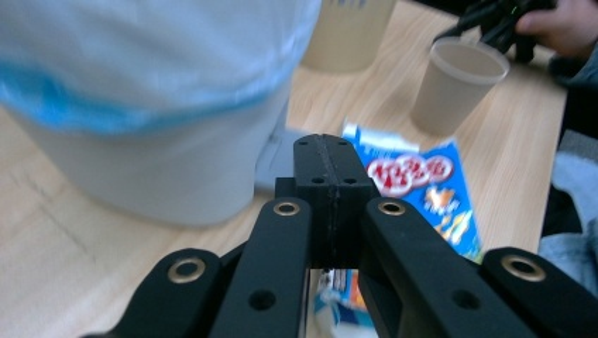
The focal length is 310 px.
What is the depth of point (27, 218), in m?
0.237
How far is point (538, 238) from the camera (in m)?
0.270
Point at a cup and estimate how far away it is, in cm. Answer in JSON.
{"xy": [467, 66], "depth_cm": 33.6}
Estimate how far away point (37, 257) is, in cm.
22.0
